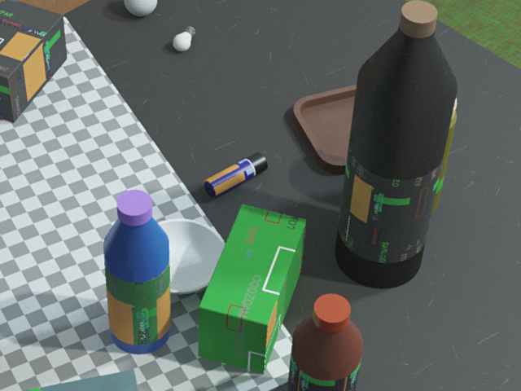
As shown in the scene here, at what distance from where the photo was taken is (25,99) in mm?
1375

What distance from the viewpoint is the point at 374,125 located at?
108.6 cm

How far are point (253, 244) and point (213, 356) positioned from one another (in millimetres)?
110

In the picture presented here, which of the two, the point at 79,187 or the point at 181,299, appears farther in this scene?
the point at 79,187

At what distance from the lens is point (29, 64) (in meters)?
1.357

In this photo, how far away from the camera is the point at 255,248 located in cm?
115.9

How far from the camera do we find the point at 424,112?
3.489 ft

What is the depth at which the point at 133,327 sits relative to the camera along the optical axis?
1.132 meters

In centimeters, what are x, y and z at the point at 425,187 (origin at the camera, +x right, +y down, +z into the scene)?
(15.0, -0.7, 113.9)

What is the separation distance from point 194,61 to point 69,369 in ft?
1.479

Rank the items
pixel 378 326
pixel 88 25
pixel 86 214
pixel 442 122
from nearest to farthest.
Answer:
pixel 442 122 → pixel 378 326 → pixel 86 214 → pixel 88 25

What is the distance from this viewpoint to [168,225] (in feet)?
4.083

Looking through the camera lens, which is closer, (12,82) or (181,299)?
(181,299)

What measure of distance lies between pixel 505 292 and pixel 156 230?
0.375 metres

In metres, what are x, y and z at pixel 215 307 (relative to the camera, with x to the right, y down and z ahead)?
(-0.040, 0.099, 1.110)

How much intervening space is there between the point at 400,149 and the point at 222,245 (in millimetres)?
226

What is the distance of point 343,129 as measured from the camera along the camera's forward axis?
138.1cm
